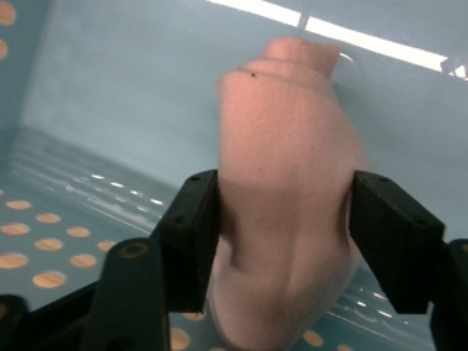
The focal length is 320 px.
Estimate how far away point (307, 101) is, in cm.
9.1
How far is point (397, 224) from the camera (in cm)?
7.0
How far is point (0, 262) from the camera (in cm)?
10.1
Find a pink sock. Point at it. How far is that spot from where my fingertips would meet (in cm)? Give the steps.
Where the fingertips would meet: pixel (283, 193), depth ≈ 11.2 cm
Pink sock: pixel (281, 168), depth ≈ 7.8 cm
Ahead = object depth - fingertip depth = 7.8 - 11.2 = -3.4 cm
Right of the fingertips ≈ -0.3 cm
Down from the fingertips ≈ -0.8 cm
Straight-line distance = sqrt(ahead^2 + right^2 + down^2) = sqrt((-3.4)^2 + (-0.3)^2 + (-0.8)^2) = 3.5 cm
